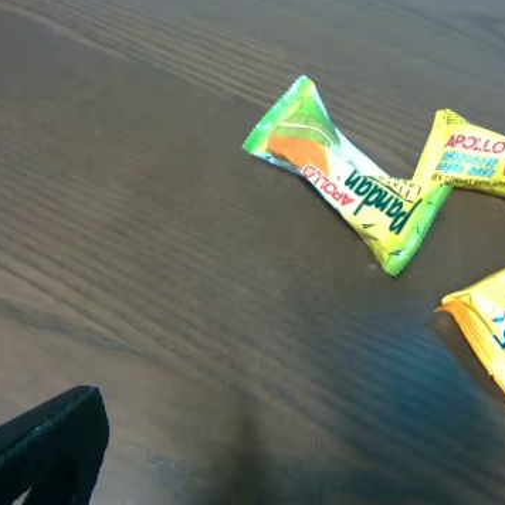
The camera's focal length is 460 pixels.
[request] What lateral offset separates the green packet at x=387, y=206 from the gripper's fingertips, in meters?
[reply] 0.038 m to the right.
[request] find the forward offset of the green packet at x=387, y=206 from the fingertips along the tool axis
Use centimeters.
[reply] 15.5 cm.
